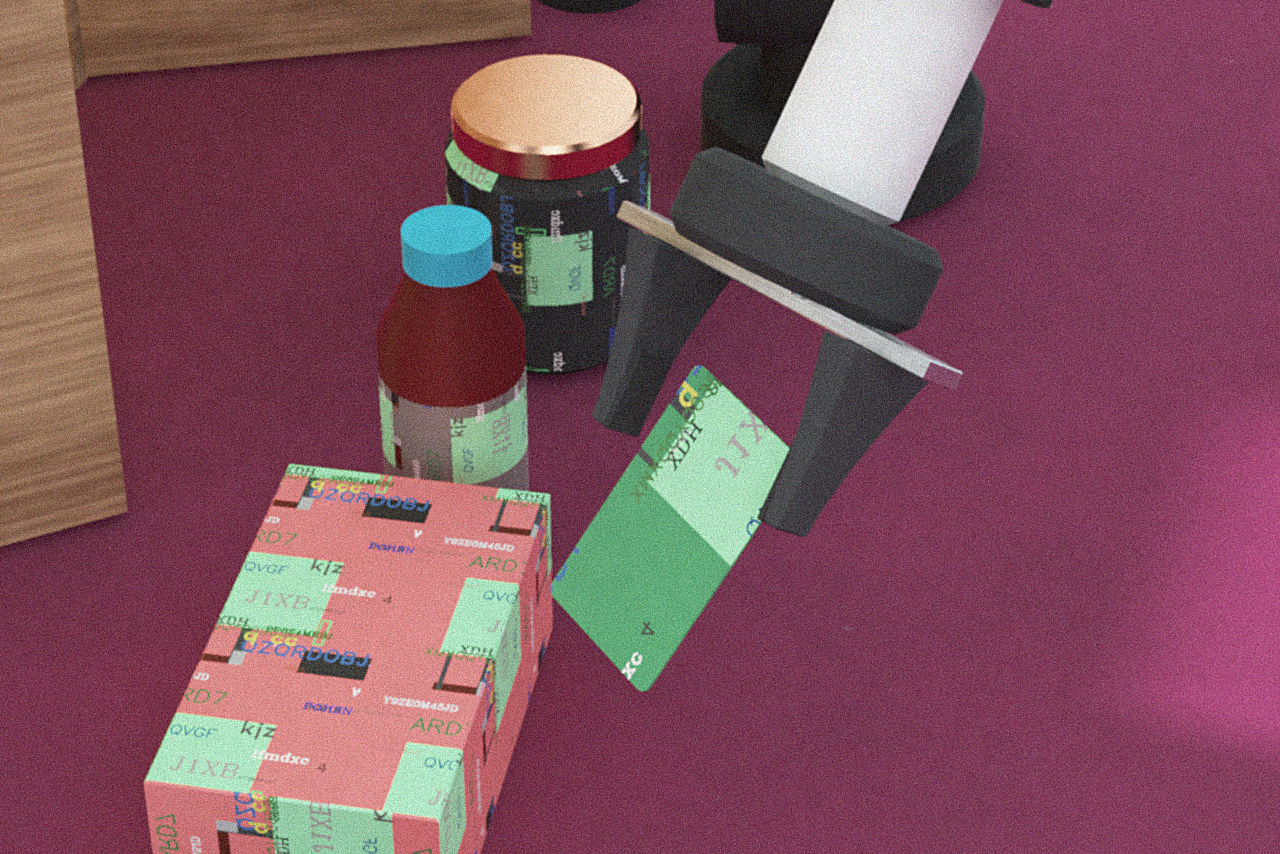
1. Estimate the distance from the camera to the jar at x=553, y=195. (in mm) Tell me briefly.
Around 1123 millimetres.
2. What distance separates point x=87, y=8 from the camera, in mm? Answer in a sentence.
It's roughly 1334 millimetres from the lens.
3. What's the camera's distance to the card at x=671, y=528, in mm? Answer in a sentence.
Its depth is about 908 millimetres.
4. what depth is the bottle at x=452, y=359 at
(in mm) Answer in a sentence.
That's 1015 millimetres.
